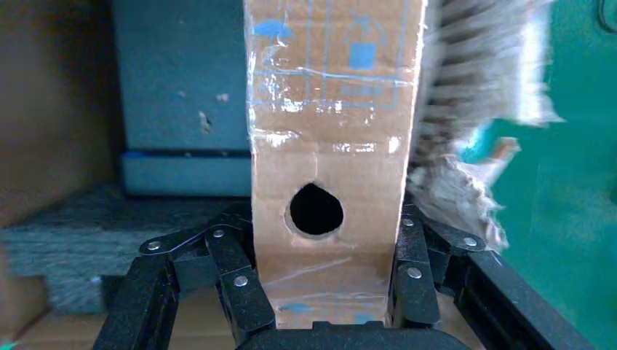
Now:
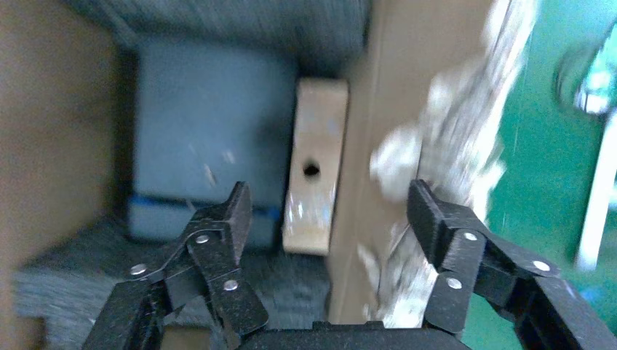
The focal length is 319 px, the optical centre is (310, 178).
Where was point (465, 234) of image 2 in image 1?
on the gripper
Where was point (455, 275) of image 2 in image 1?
on the gripper
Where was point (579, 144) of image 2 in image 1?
out of view
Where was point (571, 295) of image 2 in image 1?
on the gripper
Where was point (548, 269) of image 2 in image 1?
on the gripper
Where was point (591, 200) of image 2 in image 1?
out of view
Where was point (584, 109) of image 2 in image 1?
out of view
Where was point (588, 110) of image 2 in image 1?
out of view
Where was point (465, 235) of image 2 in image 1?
on the gripper
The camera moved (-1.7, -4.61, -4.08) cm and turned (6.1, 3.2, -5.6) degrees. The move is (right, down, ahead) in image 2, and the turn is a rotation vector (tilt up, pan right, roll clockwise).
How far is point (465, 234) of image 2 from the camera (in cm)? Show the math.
In image 1: it moves with the camera, so can't triangulate
Depth ~ 10.6 cm
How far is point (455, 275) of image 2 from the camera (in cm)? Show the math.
In image 1: it moves with the camera, so can't triangulate
Depth ~ 8.9 cm
